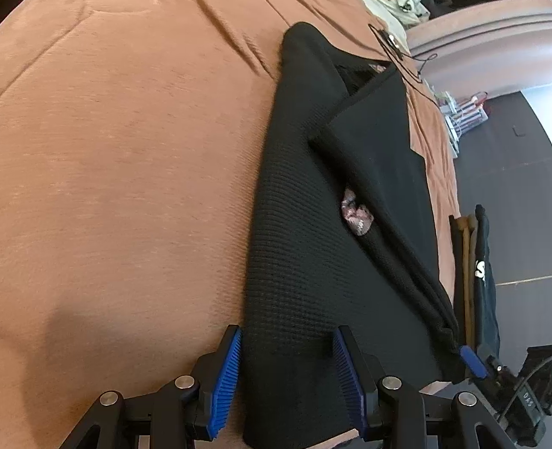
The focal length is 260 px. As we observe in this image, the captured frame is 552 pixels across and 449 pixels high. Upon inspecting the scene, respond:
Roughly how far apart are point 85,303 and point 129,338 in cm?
2.2

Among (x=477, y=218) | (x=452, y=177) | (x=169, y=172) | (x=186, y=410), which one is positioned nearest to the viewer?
(x=186, y=410)

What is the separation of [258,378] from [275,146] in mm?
124

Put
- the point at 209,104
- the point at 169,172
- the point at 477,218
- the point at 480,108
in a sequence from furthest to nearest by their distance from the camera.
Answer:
the point at 480,108
the point at 477,218
the point at 209,104
the point at 169,172

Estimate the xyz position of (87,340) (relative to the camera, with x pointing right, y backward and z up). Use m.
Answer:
(-0.071, -0.072, -0.039)

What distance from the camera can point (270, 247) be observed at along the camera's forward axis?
12.8 cm

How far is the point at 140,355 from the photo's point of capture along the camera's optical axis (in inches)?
3.31

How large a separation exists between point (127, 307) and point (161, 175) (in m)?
0.059

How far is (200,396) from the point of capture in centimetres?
6.8

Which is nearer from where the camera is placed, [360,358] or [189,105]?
[360,358]

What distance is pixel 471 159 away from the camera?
1.433 m

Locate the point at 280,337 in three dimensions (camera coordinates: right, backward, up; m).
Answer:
(0.002, -0.114, -0.052)

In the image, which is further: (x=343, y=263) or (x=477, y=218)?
(x=477, y=218)

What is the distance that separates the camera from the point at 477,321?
14.34 inches

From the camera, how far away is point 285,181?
0.143 m

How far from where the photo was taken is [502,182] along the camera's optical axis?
1.220 m

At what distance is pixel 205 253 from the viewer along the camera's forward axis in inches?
4.60

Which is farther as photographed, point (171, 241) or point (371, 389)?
point (171, 241)

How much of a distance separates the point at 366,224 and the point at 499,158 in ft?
6.120

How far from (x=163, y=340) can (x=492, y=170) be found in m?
1.944

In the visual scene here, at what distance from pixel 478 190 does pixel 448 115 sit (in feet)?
1.716

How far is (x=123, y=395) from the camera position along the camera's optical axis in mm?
73

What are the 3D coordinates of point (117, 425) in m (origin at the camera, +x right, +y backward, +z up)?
(-0.048, -0.049, -0.056)
